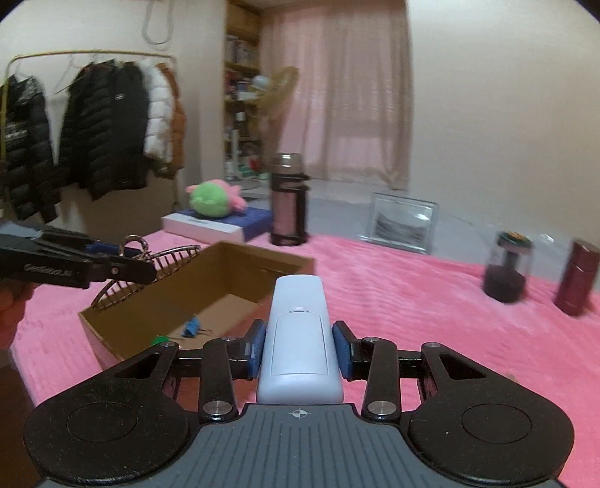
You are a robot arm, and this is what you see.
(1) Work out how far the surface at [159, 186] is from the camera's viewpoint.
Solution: 1730 mm.
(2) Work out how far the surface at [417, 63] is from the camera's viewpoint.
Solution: 1059 mm.
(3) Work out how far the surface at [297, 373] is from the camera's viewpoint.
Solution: 93 mm.
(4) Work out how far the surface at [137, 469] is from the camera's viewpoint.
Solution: 34 mm.
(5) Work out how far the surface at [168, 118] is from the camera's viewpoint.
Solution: 1199 mm.
